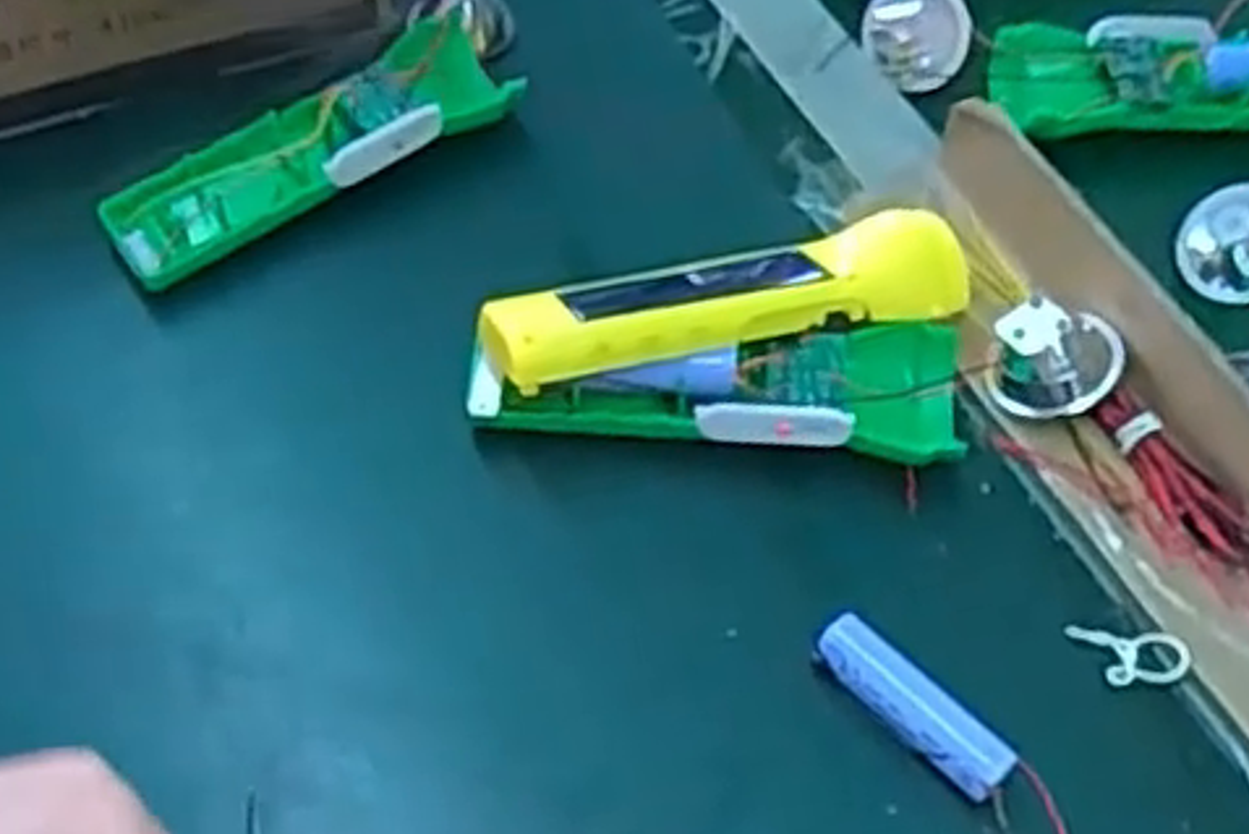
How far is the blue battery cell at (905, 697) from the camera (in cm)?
47.4
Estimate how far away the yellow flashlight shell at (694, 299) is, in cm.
53.3
